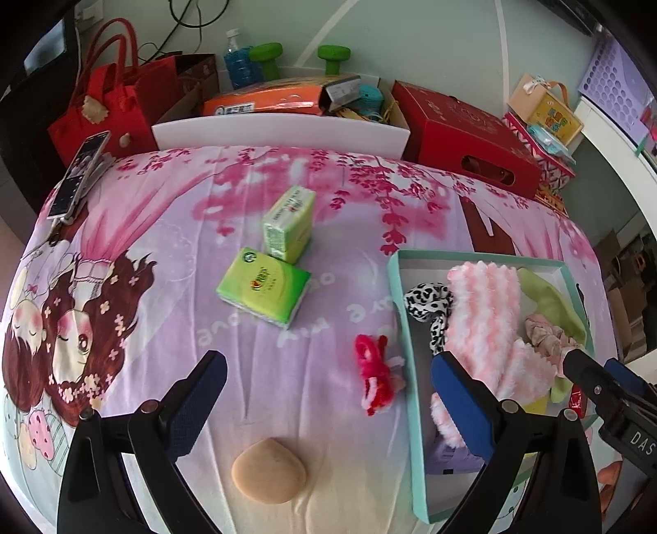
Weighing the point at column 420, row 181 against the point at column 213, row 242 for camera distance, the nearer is the point at column 213, row 242.
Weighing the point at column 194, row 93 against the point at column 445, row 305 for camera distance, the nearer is the point at column 445, row 305.
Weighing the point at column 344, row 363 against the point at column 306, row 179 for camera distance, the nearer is the point at column 344, row 363.
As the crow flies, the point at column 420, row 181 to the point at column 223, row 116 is two hundred ninety-seven millimetres.
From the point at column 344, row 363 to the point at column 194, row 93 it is five hundred seventy-four millimetres.
